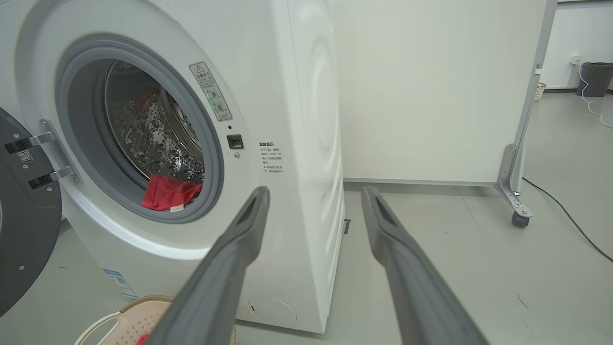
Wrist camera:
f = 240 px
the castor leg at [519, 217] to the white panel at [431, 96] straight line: 49 cm
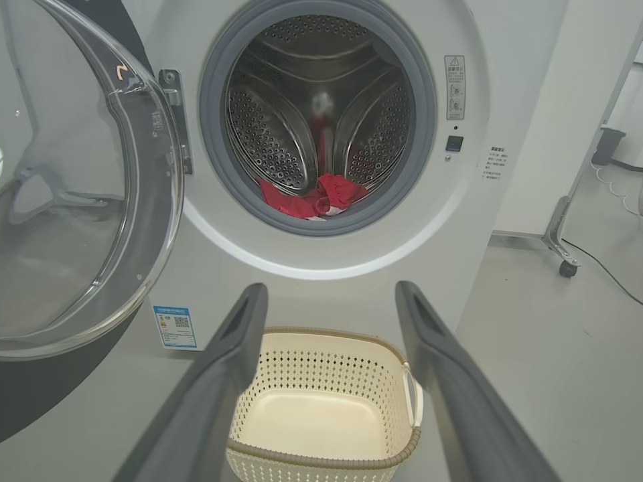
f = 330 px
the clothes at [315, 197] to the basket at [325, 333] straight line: 23 cm
